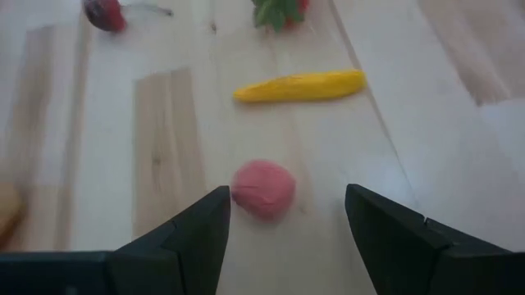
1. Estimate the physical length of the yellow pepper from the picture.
It's about 6.8 cm long.
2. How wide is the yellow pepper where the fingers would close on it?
Maybe 1.3 cm.
